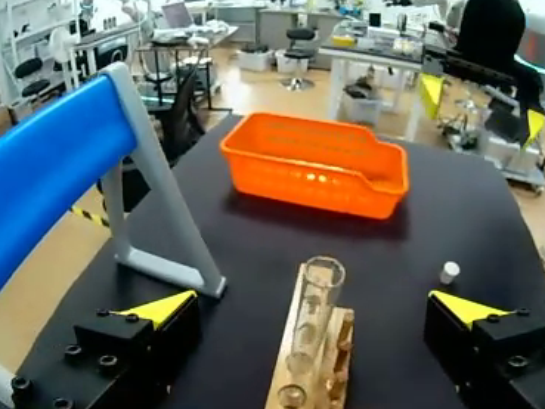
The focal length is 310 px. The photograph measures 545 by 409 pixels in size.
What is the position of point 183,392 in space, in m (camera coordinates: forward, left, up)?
(0.278, 0.098, -0.197)

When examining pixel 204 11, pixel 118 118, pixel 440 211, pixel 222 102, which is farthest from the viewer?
pixel 204 11

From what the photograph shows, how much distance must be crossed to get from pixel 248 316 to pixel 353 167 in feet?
1.14

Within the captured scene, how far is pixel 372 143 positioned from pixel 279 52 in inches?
130.16

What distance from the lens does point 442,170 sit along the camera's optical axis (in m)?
0.59

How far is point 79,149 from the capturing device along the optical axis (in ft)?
0.64

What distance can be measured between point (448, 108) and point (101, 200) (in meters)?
3.32

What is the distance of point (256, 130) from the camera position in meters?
0.58

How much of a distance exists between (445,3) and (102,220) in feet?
7.04

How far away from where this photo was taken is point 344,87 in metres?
2.33

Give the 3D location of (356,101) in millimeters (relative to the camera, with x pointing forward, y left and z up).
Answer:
(2269, -642, 798)

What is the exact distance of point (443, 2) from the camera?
1175 millimetres

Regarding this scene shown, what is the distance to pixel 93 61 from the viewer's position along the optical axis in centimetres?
231.5

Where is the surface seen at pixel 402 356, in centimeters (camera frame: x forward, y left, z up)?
(30.2, -14.0, -17.5)

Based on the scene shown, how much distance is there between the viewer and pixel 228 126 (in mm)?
728

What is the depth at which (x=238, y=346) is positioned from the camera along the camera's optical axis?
12.74 inches

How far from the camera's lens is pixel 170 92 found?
222.4 centimetres

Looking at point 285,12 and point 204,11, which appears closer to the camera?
point 285,12

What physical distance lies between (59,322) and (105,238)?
4.302 ft

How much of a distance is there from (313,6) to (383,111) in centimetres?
201.7

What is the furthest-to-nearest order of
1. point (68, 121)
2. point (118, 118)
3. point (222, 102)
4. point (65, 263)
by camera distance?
1. point (222, 102)
2. point (65, 263)
3. point (118, 118)
4. point (68, 121)

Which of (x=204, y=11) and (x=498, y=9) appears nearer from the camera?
(x=498, y=9)

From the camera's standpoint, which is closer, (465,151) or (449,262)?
(449,262)
